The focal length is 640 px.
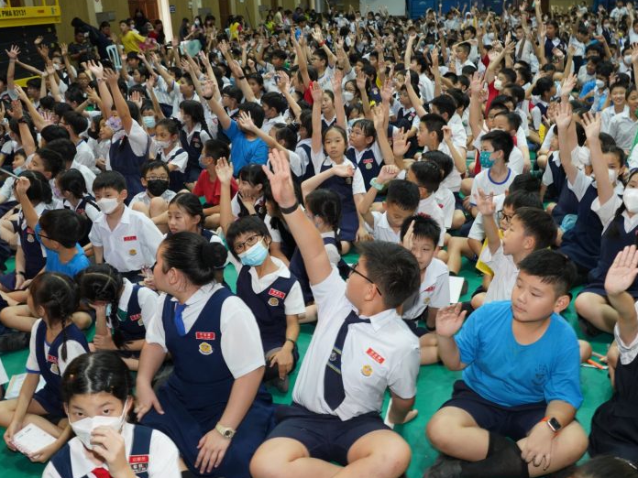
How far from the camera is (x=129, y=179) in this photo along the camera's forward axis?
21.5 ft

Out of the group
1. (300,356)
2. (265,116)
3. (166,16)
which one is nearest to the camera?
(300,356)

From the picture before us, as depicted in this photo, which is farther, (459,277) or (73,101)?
(73,101)

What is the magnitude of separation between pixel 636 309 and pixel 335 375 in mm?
1476

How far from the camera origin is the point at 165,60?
509 inches

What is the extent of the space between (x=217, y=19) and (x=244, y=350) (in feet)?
69.8

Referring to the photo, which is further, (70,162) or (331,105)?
(331,105)

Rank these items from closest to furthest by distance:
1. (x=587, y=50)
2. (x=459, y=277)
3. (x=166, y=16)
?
(x=459, y=277), (x=587, y=50), (x=166, y=16)

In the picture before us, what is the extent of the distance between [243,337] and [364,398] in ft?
2.05

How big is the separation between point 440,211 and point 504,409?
2.05 metres

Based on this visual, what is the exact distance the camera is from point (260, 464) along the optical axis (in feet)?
8.85

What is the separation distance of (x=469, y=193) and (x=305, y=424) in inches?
171

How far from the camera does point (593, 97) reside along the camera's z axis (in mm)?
8976

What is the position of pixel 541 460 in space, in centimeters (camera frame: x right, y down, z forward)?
(96, 96, 271)

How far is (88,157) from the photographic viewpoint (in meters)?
6.93

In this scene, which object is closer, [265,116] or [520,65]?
[265,116]

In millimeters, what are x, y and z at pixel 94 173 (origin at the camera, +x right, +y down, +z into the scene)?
(-2328, -678, 6632)

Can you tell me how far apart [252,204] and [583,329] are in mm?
2521

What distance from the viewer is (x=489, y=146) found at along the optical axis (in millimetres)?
5204

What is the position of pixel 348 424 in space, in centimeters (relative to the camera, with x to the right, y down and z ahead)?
(14, 85, 287)

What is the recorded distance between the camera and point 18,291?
4978mm

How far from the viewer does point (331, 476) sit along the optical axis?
8.99ft

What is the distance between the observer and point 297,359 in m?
4.09
